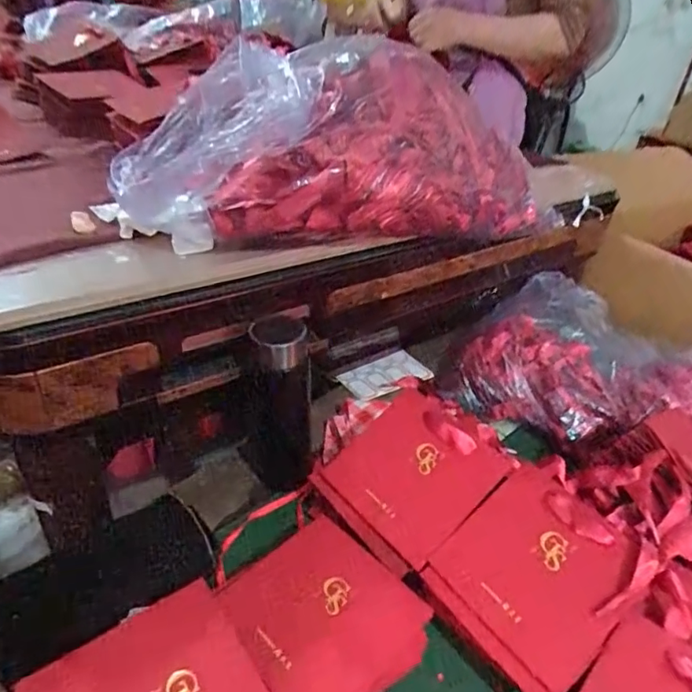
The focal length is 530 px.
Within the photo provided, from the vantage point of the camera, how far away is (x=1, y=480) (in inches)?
45.85

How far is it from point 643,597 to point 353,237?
1.350ft

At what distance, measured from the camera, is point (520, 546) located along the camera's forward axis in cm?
47.5

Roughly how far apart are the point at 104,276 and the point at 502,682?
1.581 feet

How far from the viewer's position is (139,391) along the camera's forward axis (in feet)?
1.684

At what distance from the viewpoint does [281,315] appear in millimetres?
543

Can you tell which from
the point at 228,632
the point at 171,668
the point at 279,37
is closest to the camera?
the point at 171,668

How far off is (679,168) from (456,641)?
1.171 metres

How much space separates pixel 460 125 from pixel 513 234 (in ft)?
0.613

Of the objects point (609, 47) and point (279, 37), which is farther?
point (609, 47)

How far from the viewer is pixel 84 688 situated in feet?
1.169

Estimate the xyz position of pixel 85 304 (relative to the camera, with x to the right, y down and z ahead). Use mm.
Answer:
(-219, -35, 446)

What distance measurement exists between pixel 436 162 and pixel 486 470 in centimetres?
31.3

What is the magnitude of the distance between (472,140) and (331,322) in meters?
0.256

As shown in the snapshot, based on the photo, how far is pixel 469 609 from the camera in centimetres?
46.3

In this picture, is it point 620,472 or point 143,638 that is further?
point 620,472

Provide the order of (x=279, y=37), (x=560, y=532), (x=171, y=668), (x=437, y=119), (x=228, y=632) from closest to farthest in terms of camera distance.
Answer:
1. (x=171, y=668)
2. (x=228, y=632)
3. (x=560, y=532)
4. (x=437, y=119)
5. (x=279, y=37)

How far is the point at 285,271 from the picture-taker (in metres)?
0.535

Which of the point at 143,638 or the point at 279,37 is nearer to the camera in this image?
the point at 143,638

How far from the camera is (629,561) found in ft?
1.446

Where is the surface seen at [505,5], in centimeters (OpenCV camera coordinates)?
(29.2, -62.5, 97.3)

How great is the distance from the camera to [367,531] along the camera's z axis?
20.49 inches

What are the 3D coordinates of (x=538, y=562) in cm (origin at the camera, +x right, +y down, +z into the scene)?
(16.8, 19.0, 46.5)
